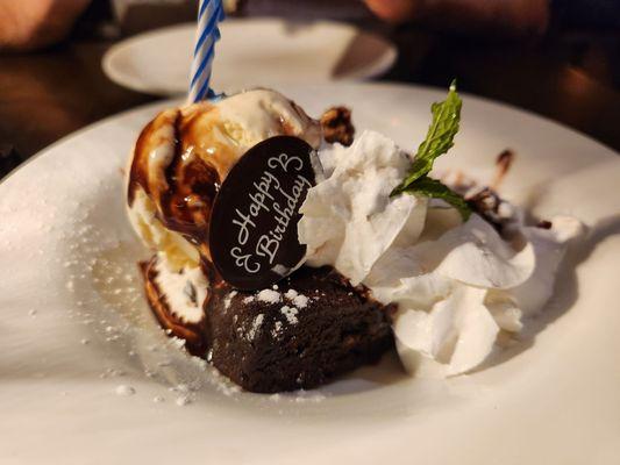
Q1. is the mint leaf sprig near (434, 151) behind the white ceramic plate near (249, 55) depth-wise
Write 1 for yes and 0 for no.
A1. 0

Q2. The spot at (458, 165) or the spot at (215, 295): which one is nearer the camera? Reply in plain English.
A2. That would be the spot at (215, 295).

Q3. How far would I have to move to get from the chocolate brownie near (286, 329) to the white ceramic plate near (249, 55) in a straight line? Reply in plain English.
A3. Roughly 0.272 m.

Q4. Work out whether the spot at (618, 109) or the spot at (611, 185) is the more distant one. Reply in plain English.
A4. Looks like the spot at (618, 109).

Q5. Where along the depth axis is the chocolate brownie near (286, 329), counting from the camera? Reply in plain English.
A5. Close to 0.309 m.

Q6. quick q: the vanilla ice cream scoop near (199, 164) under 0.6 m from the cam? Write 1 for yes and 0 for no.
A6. 1

